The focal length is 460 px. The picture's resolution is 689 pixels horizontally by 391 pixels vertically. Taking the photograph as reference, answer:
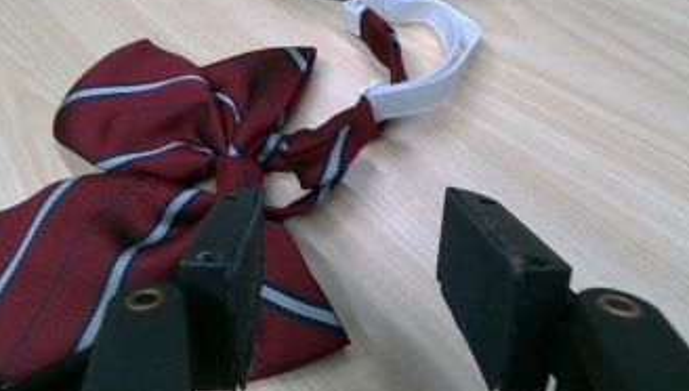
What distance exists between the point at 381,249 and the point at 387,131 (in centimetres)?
4.7

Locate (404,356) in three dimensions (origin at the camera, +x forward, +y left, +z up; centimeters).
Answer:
(13.7, -1.7, -4.7)

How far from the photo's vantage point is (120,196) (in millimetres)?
155

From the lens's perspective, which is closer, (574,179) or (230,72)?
(574,179)

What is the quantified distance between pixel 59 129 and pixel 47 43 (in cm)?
7.4

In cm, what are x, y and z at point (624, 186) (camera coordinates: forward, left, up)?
(15.8, -9.2, 0.3)

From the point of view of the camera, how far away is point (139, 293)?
0.066 metres

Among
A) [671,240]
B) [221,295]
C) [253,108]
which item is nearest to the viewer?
[221,295]

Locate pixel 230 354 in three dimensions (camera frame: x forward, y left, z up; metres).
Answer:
(0.071, 0.018, -0.025)

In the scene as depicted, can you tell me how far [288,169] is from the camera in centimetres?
16.7

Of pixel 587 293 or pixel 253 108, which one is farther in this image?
pixel 253 108

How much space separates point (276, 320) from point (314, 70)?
10.6 centimetres

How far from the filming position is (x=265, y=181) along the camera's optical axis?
0.550 feet

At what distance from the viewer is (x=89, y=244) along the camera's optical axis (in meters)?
0.149

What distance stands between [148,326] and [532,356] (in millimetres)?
59

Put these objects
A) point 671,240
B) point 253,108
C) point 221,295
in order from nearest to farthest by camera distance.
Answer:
1. point 221,295
2. point 671,240
3. point 253,108

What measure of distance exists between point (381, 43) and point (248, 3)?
0.075 m

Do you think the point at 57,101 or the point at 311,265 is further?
the point at 57,101

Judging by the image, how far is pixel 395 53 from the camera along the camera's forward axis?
0.175 meters

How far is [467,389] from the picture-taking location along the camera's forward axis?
0.432ft

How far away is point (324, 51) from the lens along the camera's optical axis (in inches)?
7.72

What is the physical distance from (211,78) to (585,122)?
14.4cm

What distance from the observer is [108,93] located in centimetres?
17.8
